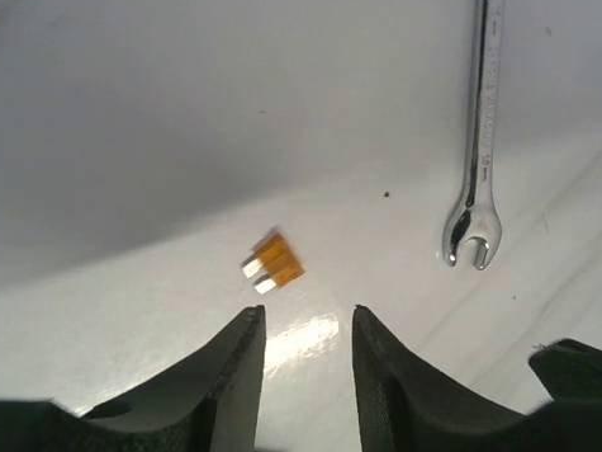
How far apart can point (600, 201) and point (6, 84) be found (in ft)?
0.915

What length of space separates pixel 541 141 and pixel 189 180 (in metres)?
0.171

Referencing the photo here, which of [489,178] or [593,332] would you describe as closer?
[489,178]

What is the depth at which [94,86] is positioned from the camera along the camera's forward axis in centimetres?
15.4

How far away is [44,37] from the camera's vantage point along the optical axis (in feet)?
0.479

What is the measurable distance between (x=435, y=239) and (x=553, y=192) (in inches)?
3.00

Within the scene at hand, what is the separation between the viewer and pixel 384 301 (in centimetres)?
21.9

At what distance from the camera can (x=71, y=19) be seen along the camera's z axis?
0.148 metres

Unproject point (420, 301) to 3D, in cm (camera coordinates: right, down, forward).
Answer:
(5.5, 3.5, 22.8)

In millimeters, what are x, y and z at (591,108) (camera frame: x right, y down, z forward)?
(147, -59, 250)

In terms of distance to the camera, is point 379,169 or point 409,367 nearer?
point 409,367

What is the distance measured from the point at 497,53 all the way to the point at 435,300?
0.368ft

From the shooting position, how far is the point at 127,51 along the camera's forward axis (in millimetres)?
156

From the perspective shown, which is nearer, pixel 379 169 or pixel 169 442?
pixel 169 442

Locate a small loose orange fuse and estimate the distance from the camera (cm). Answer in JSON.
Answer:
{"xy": [273, 264], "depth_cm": 19.1}

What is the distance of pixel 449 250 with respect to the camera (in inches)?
8.94

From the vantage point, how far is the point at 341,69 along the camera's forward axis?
0.187 meters

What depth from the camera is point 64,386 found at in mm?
168
